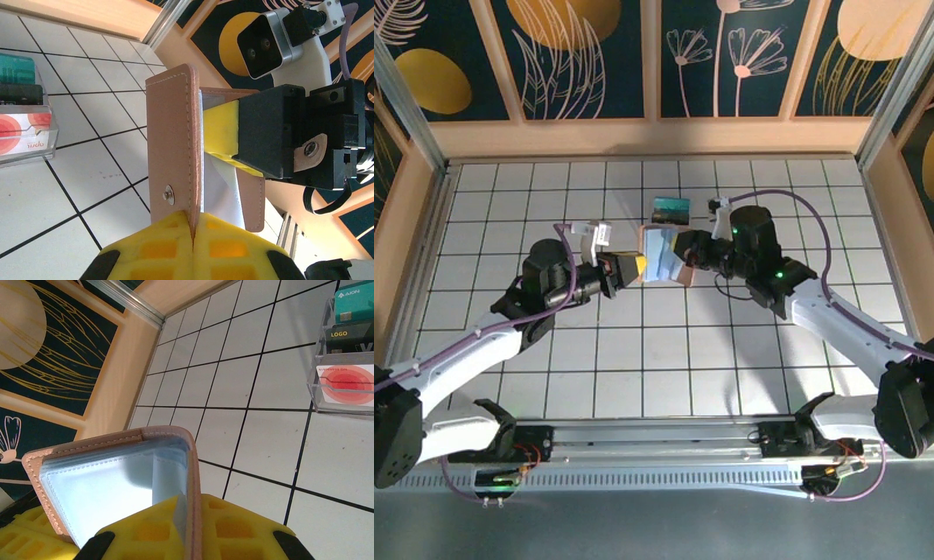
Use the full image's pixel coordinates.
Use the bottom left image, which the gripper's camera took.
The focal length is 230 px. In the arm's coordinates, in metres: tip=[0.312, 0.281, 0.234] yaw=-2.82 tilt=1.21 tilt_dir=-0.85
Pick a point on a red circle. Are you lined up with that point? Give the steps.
Red circle: pixel (344, 379)
Going straight down, the gripper lands at: (358, 541)
Gap right in the image ≈ 0.052 m, ignoring height (the point only appears left of the landing spot because of the viewpoint)
Gap up in the image ≈ 0.142 m
Image right, in the arm's axes = (cos(yaw), sin(yaw)) = (cos(-2.82), sin(-2.82)) = (-0.949, -0.316)
Image up, in the arm's axes = (-sin(yaw), cos(yaw)) = (0.316, -0.949)
Move = gap right * image right + gap up * image up = 0.052 * (-0.949, -0.316) + 0.142 * (0.316, -0.949) = (-0.004, -0.151) m
New position = tip + move = (0.312, 0.281) + (-0.004, -0.151) = (0.308, 0.130) m
Length of the move = sqrt((-0.004)^2 + (-0.151)^2) = 0.151 m
Lined up (within 0.02 m)? 0.151 >= 0.02, so no
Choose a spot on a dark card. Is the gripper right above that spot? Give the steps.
Dark card: pixel (350, 334)
Going straight down, the gripper lands at: (358, 541)
Gap right in the image ≈ 0.076 m, ignoring height (the point only appears left of the landing spot because of the viewpoint)
Gap up in the image ≈ 0.179 m
Image right, in the arm's axes = (cos(yaw), sin(yaw)) = (cos(-2.82), sin(-2.82)) = (-0.949, -0.316)
Image up, in the arm's axes = (-sin(yaw), cos(yaw)) = (0.316, -0.949)
Move = gap right * image right + gap up * image up = 0.076 * (-0.949, -0.316) + 0.179 * (0.316, -0.949) = (-0.016, -0.194) m
New position = tip + move = (0.312, 0.281) + (-0.016, -0.194) = (0.296, 0.087) m
Length of the move = sqrt((-0.016)^2 + (-0.194)^2) = 0.195 m
Lined up (within 0.02 m)? 0.195 >= 0.02, so no
